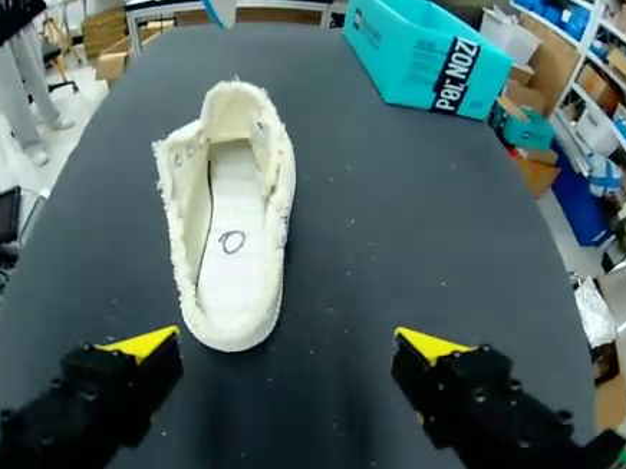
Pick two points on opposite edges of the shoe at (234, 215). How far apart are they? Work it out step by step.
Real size: about 8.8 cm
Opposite edges: (168, 227), (291, 205)
Size in pixels = sqrt((291 - 168)^2 + (227 - 205)^2) = 125 px
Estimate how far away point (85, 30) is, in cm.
192.0
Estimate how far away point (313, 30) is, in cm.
65.6
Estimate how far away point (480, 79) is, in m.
0.393
